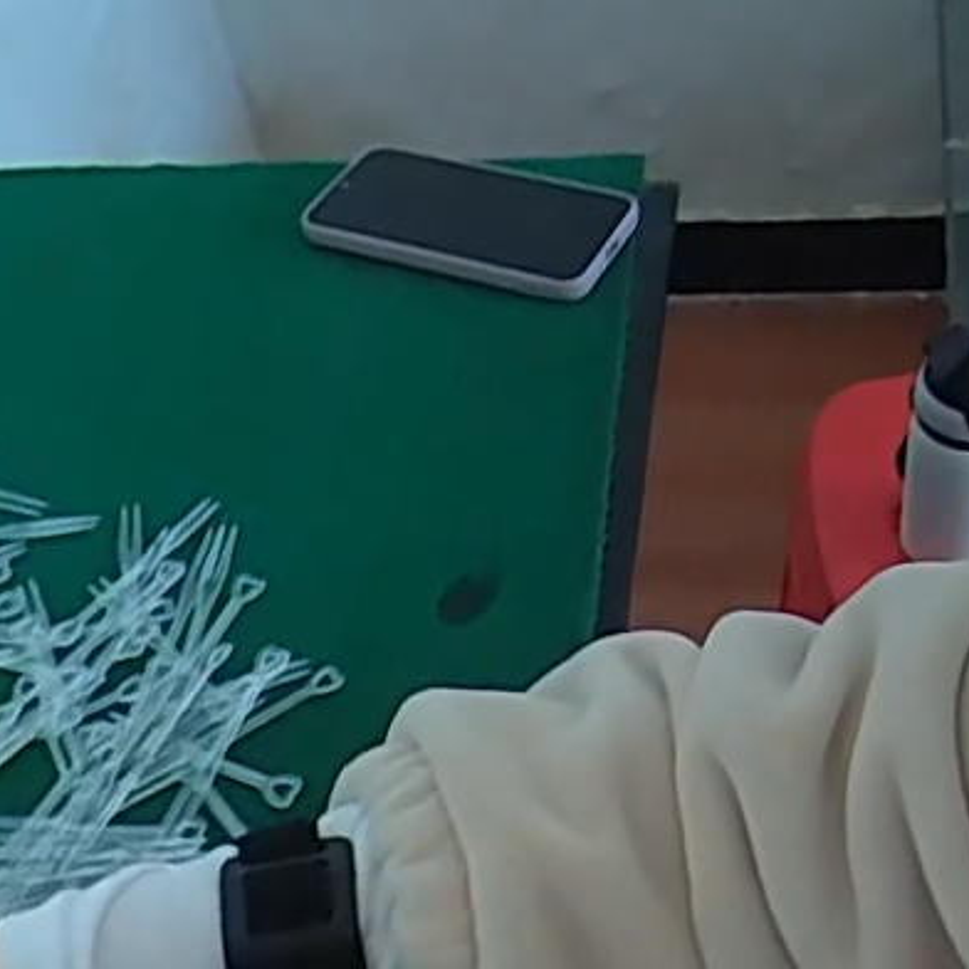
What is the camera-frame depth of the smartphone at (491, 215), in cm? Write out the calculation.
Edges: (318, 193), (619, 251)
True size across the line of sight ≈ 15.2 cm
Apparent size = √((619 − 318)² + (251 − 193)²) = 307 px
Focal length ≈ 1380 px
Depth = focal length × true size / apparent size = 1380 × 15.2 / 307 = 68.3 cm
